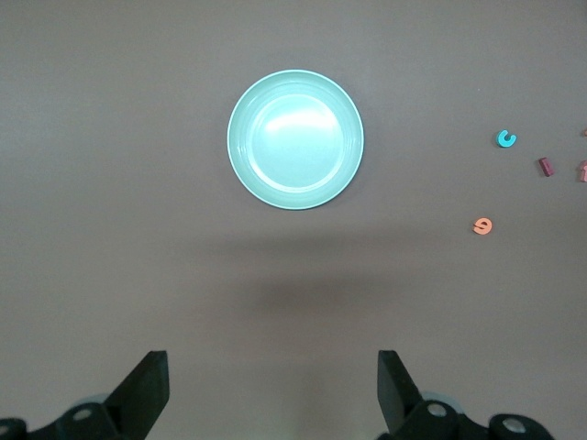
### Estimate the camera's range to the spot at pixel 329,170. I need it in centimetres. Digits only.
53.5

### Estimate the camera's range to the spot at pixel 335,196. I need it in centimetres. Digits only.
54.8

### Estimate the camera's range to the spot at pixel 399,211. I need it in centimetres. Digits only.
54.7

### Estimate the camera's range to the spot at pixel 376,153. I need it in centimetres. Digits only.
53.3

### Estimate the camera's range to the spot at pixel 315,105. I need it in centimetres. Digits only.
52.0

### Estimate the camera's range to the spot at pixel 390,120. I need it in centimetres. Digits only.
52.4

